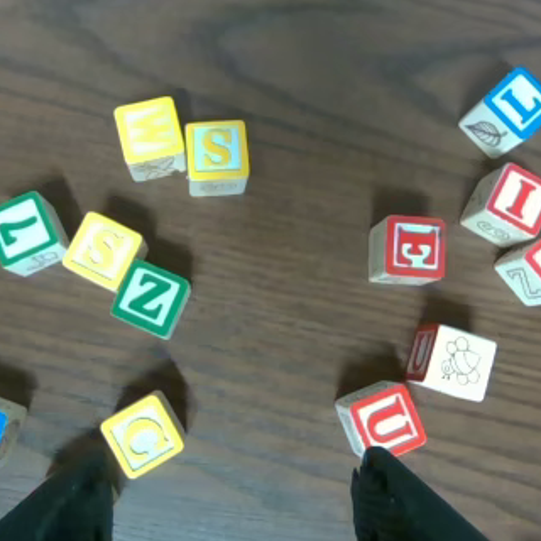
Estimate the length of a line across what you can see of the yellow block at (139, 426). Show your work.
Physical size: about 3.0 cm
Edges: (128, 406), (160, 463)
Size in the image = sqrt((160 - 128)^2 + (463 - 406)^2) = 65 px
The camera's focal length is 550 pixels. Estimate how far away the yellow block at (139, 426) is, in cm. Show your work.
Depth = focal length * physical size / size in the image = 550 * 3.0 / 65 = 25.4 cm
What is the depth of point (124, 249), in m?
0.265
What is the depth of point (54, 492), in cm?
7.5
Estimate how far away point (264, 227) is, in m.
0.300
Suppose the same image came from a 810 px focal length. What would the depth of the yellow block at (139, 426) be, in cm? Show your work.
Depth = focal length * physical size / size in the image = 810 * 3.0 / 65 = 37.4 cm
